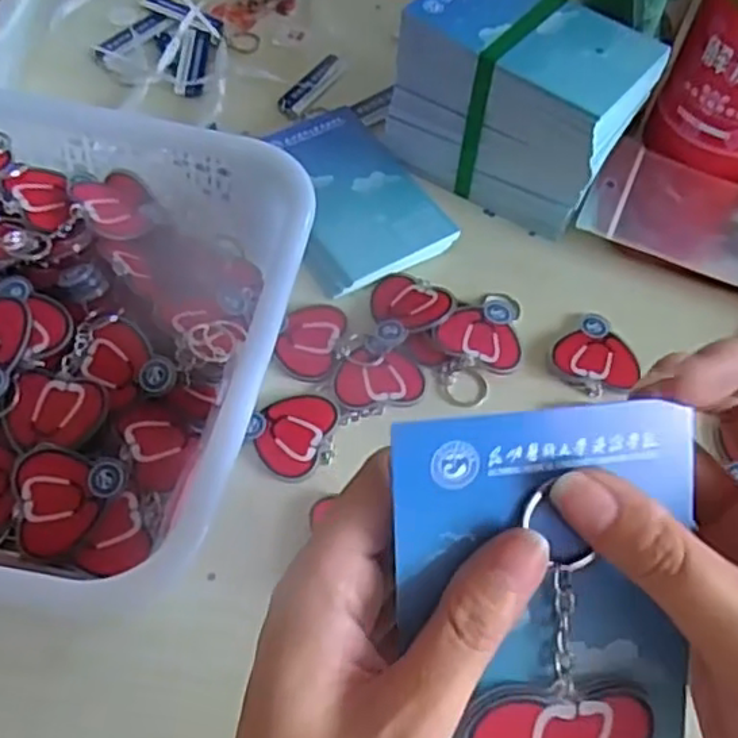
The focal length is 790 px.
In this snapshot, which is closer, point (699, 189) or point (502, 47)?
point (502, 47)

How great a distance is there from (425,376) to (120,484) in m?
0.177

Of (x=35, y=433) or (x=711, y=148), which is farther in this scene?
(x=711, y=148)

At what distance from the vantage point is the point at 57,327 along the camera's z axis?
402 millimetres

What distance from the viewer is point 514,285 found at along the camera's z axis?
49.5 centimetres

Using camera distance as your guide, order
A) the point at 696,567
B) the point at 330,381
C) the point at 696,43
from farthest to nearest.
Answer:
the point at 696,43, the point at 330,381, the point at 696,567

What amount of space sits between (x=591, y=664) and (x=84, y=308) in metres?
0.312

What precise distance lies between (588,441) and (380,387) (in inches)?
9.94

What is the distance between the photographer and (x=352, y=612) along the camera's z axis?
0.640 feet

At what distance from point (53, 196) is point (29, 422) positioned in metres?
0.136

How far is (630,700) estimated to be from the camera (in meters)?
0.211

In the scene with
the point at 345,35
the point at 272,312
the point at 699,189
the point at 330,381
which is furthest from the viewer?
the point at 345,35

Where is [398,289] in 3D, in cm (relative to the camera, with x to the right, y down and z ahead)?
(1.8, -4.8, 48.2)

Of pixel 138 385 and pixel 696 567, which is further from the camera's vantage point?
pixel 138 385

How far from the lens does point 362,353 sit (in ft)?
1.501

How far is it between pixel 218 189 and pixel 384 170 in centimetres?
12.1

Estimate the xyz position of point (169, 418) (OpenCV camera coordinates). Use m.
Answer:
(-0.101, 0.025, 0.400)

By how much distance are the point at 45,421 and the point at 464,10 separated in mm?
332

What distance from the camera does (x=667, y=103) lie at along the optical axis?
54.4 cm

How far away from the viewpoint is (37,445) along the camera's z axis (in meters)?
0.384

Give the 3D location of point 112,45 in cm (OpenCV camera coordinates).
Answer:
(-19.1, -24.2, 58.9)

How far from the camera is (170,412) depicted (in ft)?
1.310

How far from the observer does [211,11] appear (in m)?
0.627
